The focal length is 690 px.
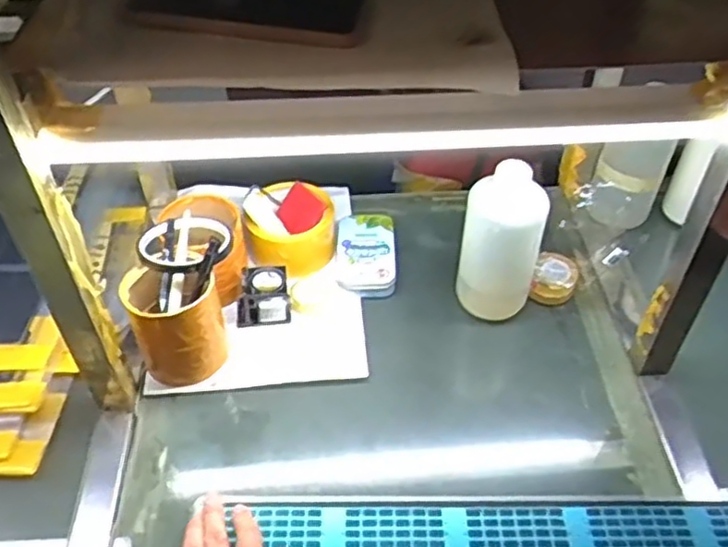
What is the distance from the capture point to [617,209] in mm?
789

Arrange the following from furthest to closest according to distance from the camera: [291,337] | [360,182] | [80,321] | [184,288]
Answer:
[360,182] > [291,337] > [184,288] > [80,321]

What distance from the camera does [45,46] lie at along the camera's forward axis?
478 mm

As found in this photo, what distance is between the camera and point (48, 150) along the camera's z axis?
1.552ft

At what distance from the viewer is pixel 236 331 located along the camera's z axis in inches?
27.95

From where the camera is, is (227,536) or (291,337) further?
(291,337)

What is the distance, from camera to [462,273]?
697 mm

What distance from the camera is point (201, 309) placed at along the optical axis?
24.63 inches

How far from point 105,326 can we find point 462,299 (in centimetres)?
35.0

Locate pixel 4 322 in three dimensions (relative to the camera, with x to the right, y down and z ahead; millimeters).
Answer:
(-365, 50, 703)

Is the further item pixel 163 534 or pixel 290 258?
pixel 290 258

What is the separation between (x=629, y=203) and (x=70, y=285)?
58.9cm

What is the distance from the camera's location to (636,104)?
51.1 centimetres

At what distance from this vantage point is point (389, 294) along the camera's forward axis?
74.6cm

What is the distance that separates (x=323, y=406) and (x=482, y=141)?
29.2cm

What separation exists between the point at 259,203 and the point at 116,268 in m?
0.188

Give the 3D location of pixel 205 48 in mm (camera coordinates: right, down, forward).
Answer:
(-107, -152, 470)

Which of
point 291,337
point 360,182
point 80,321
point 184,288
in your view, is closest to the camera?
point 80,321

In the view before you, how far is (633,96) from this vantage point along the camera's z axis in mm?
504

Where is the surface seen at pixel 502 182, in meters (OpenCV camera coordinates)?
(0.129, -0.085, 0.648)

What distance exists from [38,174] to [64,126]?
3.9 centimetres

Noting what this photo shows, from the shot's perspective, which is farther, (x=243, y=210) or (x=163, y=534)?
(x=243, y=210)

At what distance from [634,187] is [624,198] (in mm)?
16
